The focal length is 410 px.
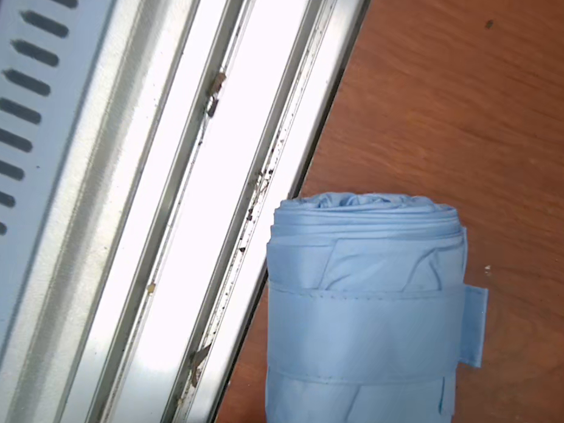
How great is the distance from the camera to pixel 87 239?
18.0cm

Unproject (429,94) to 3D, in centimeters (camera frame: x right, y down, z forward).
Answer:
(6.2, -4.4, 16.7)

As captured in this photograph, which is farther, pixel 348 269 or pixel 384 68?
pixel 384 68

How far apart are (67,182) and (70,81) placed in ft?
0.120

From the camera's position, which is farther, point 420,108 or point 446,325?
point 420,108

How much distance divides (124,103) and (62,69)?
2.5cm

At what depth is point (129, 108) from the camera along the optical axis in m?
0.177

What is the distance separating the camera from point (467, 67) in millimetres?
166

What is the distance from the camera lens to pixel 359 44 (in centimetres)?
17.0

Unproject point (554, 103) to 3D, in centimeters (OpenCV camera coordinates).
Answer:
(11.4, -4.2, 16.2)

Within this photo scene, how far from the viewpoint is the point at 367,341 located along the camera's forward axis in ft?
0.420

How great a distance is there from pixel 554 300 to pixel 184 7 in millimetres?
190

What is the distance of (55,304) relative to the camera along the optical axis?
0.181 metres

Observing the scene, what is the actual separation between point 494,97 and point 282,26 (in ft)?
0.298

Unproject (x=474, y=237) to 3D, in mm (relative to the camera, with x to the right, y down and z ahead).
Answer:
(82, 10, 165)

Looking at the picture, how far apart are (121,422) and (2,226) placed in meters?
0.090

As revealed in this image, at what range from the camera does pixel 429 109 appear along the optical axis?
16.7 centimetres

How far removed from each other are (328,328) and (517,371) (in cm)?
9.9

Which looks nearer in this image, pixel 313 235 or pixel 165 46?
pixel 313 235

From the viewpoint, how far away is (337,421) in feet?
0.427

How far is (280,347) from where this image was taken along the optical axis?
0.468ft
